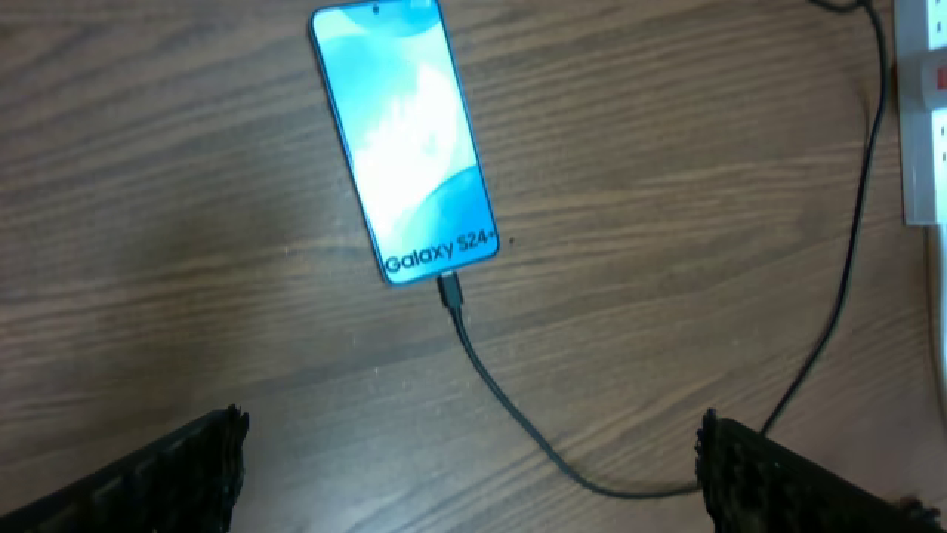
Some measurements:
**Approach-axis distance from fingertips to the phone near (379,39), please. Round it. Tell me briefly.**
22 cm from the fingertips.

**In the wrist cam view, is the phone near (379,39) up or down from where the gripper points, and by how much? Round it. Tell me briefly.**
7 cm up relative to the gripper axis.

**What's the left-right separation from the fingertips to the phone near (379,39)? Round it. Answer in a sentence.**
It comes to 5 cm left.

